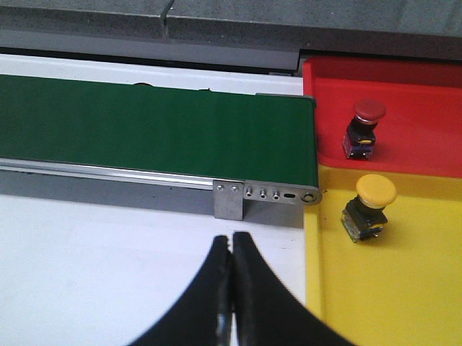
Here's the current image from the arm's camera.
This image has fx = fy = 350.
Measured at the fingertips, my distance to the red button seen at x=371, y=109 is 37.0 cm.
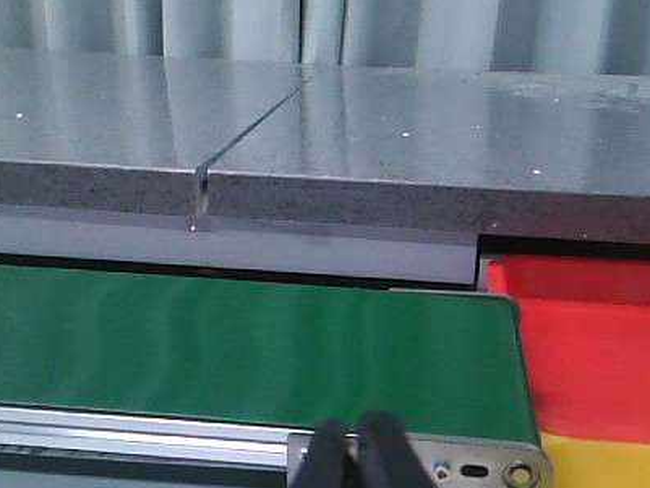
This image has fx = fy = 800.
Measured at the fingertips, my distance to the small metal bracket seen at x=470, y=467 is 23.8 cm.
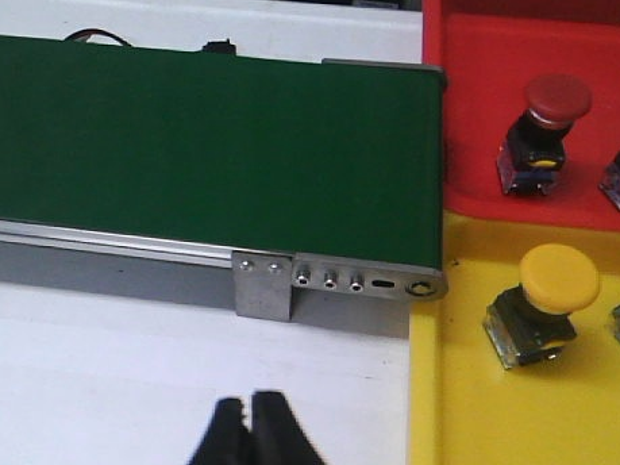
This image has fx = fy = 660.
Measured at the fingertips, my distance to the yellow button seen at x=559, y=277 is 25.8 cm.
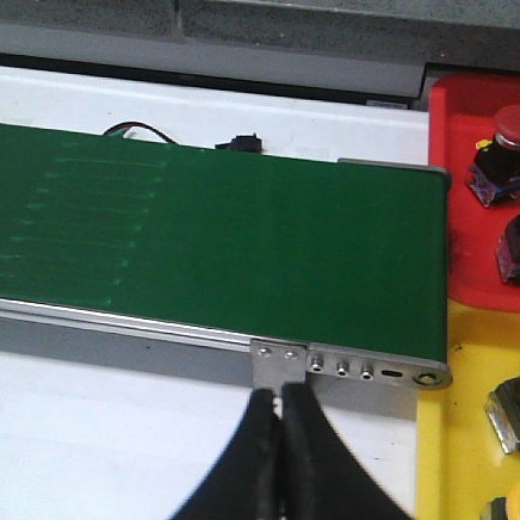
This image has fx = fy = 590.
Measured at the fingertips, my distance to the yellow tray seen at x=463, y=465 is 27.4 cm.
